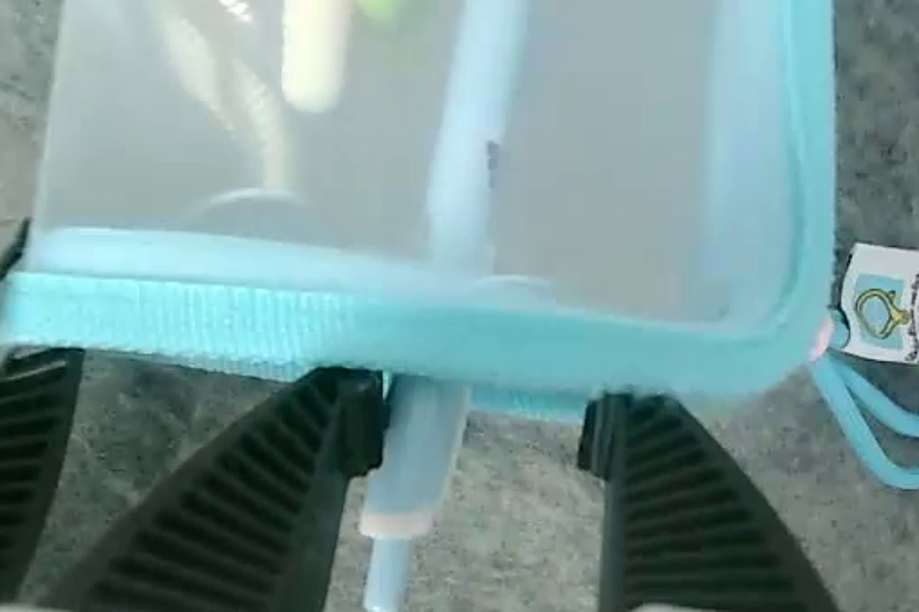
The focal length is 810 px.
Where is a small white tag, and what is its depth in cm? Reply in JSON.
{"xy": [889, 304], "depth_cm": 22.3}
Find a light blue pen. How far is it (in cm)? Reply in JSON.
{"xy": [414, 481], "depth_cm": 13.0}
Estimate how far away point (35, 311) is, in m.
0.127
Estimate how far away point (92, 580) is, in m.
0.078
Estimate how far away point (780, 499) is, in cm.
23.8
